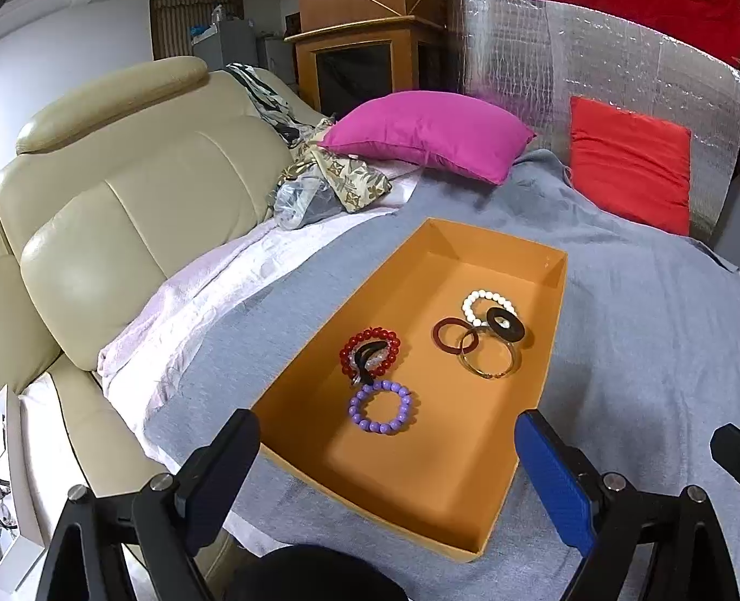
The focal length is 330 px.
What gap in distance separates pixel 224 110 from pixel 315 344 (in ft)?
2.37

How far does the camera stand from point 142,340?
0.43 m

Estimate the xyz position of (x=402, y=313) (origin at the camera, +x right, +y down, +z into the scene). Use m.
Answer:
(0.038, 0.016, 0.389)

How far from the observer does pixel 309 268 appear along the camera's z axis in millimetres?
486

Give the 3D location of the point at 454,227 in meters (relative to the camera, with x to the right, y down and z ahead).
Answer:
(0.115, -0.100, 0.438)

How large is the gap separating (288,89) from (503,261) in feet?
2.95

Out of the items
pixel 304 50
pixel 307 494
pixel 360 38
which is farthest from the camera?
pixel 304 50

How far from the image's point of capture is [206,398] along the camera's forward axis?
1.088ft

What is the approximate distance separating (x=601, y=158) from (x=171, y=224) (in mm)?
1031

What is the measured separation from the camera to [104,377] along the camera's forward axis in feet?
1.29

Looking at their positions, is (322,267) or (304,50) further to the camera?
(304,50)

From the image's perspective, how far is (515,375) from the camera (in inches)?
12.00

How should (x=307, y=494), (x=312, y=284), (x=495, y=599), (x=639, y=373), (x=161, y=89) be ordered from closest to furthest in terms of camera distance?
1. (x=495, y=599)
2. (x=307, y=494)
3. (x=639, y=373)
4. (x=312, y=284)
5. (x=161, y=89)

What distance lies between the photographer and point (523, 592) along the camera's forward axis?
0.504 ft

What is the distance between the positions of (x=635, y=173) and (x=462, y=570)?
96.7 centimetres

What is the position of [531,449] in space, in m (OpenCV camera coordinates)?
(0.051, 0.047, 0.089)

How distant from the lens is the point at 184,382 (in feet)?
1.15

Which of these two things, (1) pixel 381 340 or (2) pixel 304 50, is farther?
(2) pixel 304 50

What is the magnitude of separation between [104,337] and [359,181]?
56.9cm

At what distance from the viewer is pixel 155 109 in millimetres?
549

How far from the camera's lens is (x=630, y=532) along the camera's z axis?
0.04 metres

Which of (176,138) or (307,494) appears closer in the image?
(307,494)

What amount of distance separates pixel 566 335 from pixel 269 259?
45.1 cm
